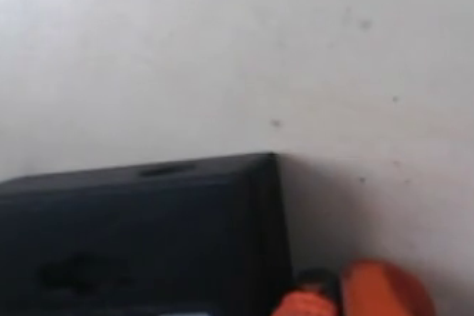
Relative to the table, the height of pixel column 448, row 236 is 0.00 m.
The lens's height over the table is 0.13 m.
